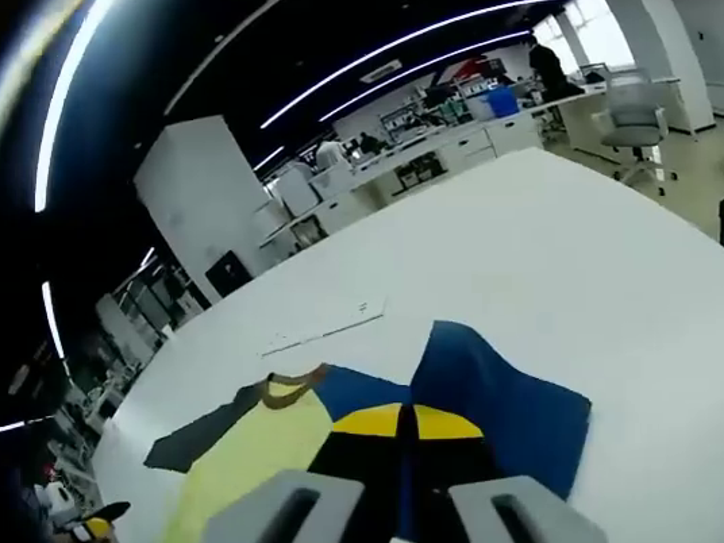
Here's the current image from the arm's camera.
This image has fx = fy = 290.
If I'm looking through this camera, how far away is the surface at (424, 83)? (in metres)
Close to 5.117 m.

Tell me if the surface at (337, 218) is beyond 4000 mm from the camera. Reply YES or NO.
NO

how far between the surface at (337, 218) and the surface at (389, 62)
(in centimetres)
464.5 cm

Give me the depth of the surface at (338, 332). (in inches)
Around 17.5 in.

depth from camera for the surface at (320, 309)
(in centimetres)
It's 55.7 cm away.

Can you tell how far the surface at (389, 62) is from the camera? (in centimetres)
About 479.6 cm from the camera.

